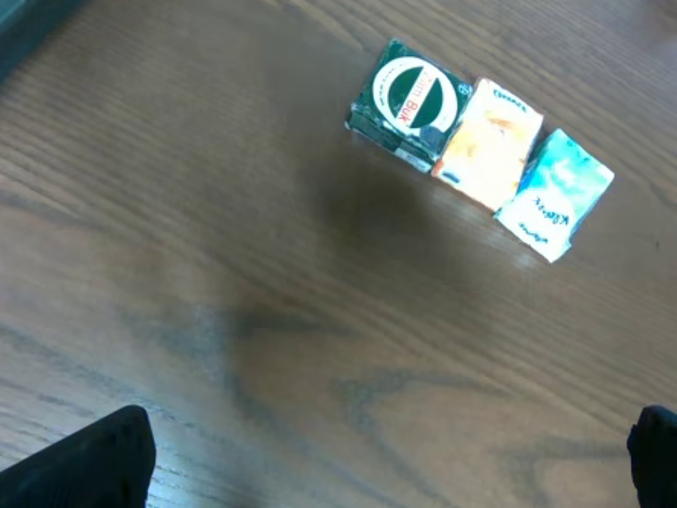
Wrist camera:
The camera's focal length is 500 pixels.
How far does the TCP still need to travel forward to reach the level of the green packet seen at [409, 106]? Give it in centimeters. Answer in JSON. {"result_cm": 25}
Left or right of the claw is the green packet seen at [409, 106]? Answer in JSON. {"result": "right"}
